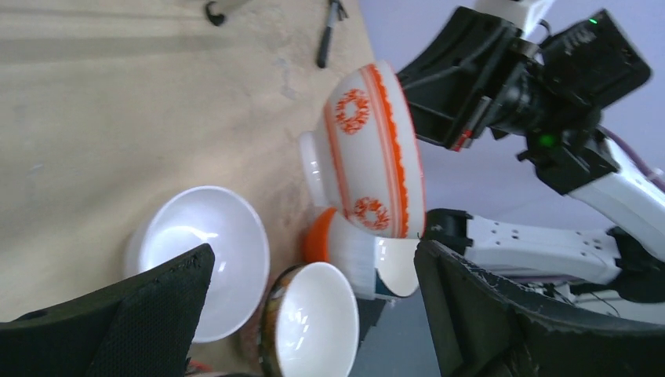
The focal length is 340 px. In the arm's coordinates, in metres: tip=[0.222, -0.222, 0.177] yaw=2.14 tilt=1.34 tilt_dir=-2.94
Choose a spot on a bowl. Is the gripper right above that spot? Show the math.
Bowl: pixel (358, 151)
Where the gripper would land: (122, 267)
Error right in the picture: about 0.018 m
Error up in the picture: about 0.052 m
Picture right, in the arm's axes = (cos(yaw), sin(yaw)) = (cos(2.14), sin(2.14)) = (-0.539, 0.842)
Picture up, in the arm's axes = (-sin(yaw), cos(yaw)) = (-0.842, -0.539)
Move = error right * picture right + error up * picture up = 0.018 * (-0.539, 0.842) + 0.052 * (-0.842, -0.539) = (-0.053, -0.013) m
Target = tip + move = (0.222, -0.222) + (-0.053, -0.013) = (0.169, -0.235) m
Distance to move = sqrt((-0.053)^2 + (-0.013)^2) = 0.055 m
Lined up (within 0.02 m)? 0.055 >= 0.02, so no
